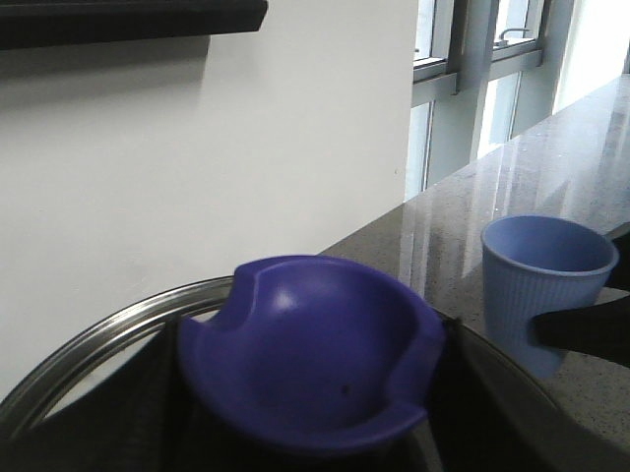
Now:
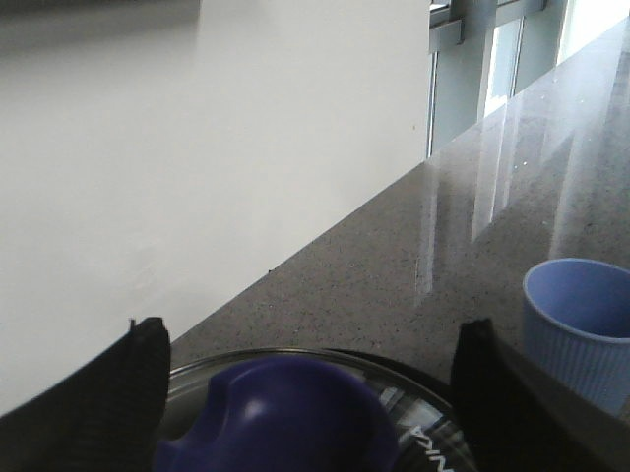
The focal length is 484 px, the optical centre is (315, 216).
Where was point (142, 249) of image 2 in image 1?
[140, 264]
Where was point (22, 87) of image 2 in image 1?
[54, 125]
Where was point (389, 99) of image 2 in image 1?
[372, 146]
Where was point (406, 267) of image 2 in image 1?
hidden
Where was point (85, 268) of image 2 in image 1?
[90, 277]
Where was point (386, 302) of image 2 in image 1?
hidden
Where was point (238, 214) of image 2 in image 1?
[227, 240]
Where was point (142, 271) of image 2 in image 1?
[138, 283]
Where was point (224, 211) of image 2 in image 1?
[215, 236]
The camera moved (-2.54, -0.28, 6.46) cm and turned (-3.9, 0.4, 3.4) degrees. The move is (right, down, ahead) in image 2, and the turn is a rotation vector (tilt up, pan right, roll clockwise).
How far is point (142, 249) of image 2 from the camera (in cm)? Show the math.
Same point in image 1: (140, 264)
Lens distortion: small
With the camera's turn undone = (140, 264) rotated by (3.9, -0.4, -3.4) degrees = (139, 241)
Parallax in y = 241 - 249 = -8 px, too small to triangulate
Depth ≈ 38.4 cm
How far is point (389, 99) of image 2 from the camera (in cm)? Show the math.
Same point in image 1: (372, 146)
Lens distortion: small
With the camera's turn undone = (372, 146) rotated by (3.9, -0.4, -3.4) degrees = (364, 109)
Parallax in x = 364 - 389 = -25 px
Pixels from centre = 364 - 315 = 49 px
Depth = (focal length · move right - pixels from centre · move ahead) / parallax = (484 · (-2.54) - 49 · 6.46) / (-25) = (-1229.36 - 316.54) / (-25) = -1545.9 / (-25) = 61.8 cm
